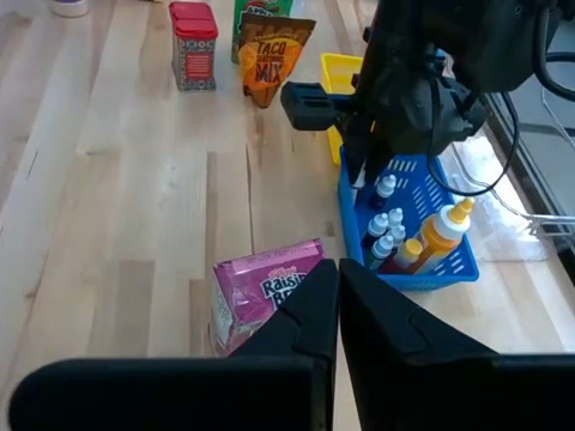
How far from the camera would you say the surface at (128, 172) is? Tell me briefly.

Along the camera's viewing axis, the surface at (128, 172) is 15.9 in out.

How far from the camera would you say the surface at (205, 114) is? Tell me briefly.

Along the camera's viewing axis, the surface at (205, 114) is 18.5 in out.

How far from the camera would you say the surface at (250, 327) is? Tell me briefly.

Along the camera's viewing axis, the surface at (250, 327) is 8.5 in out.

